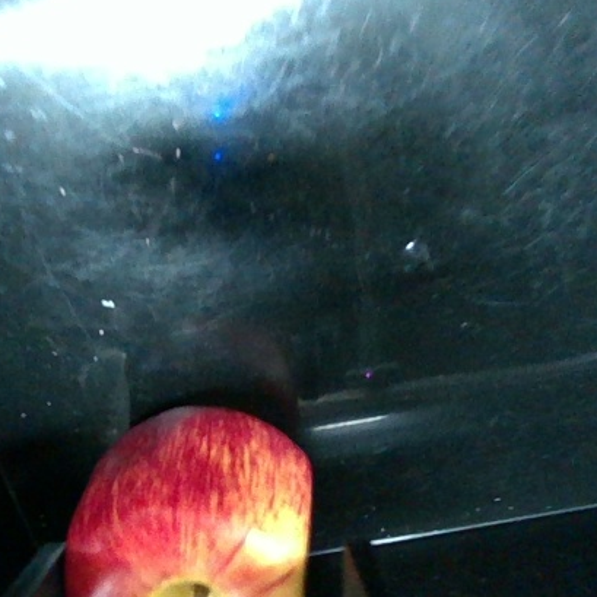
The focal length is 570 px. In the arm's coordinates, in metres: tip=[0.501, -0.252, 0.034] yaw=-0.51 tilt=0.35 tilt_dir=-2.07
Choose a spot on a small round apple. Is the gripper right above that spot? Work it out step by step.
Small round apple: at (189, 564)
Spot straight below the gripper: (209, 561)
Offset right in the picture ~ -0.003 m
Offset up in the picture ~ 0.021 m
Picture right, in the arm's axes = (cos(yaw), sin(yaw)) = (cos(-0.51), sin(-0.51)) = (0.873, -0.488)
Picture up, in the arm's axes = (-sin(yaw), cos(yaw)) = (0.488, 0.873)
Move = offset right * picture right + offset up * picture up = -0.003 * (0.873, -0.488) + 0.021 * (0.488, 0.873) = (0.008, 0.020) m
Goal = tip + move = (0.501, -0.252) + (0.008, 0.020) = (0.509, -0.232) m
Length of the move = sqrt(0.008**2 + 0.020**2) = 0.022 m
Lined up (within 0.02 m)? 0.022 >= 0.02, so no
